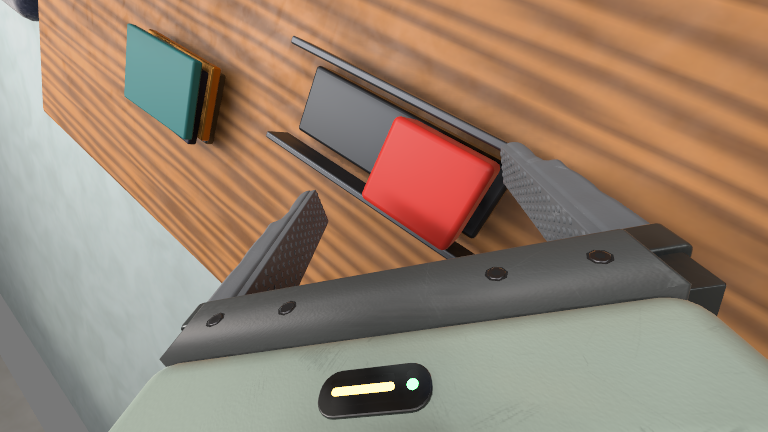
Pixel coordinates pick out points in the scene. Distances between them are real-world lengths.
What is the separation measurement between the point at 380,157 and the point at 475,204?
0.251ft

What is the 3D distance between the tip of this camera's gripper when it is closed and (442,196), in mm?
36

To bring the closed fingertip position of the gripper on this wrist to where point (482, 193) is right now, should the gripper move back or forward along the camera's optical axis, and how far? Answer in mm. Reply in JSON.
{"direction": "forward", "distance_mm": 21}

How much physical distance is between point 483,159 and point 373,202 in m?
0.087

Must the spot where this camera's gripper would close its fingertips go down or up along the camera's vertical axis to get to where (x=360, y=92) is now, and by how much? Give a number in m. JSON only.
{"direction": "up", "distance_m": 0.099}

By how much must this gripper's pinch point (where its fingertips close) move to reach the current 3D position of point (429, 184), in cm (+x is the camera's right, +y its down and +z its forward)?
(1.8, -0.4, 2.8)

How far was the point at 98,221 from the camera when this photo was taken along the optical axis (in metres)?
2.539

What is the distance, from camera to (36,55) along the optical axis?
2.495 meters

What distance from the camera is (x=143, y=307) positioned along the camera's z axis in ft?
8.022

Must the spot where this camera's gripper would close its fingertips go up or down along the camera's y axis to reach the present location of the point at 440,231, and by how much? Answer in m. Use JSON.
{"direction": "down", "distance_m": 0.029}

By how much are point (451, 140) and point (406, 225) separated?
69 mm

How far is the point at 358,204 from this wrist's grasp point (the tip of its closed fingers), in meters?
0.164

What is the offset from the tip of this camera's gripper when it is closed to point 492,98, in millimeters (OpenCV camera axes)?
(78, -82, 74)

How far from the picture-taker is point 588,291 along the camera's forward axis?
5.6 centimetres

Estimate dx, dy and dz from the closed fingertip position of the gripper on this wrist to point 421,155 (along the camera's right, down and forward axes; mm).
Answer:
(12, -24, 26)

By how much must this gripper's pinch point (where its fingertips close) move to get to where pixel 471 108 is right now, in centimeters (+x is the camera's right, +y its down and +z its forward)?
(6.3, -7.7, 8.3)

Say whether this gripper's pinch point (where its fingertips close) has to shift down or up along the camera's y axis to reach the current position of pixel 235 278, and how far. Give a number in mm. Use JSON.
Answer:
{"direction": "down", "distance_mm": 42}

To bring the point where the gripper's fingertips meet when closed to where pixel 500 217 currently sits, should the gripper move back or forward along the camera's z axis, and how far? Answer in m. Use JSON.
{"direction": "forward", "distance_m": 0.089}

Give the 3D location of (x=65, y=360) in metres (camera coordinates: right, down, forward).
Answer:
(-3.957, 1.795, 3.772)

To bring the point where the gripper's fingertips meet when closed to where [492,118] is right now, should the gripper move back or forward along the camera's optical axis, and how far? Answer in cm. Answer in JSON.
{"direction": "forward", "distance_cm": 7.7}
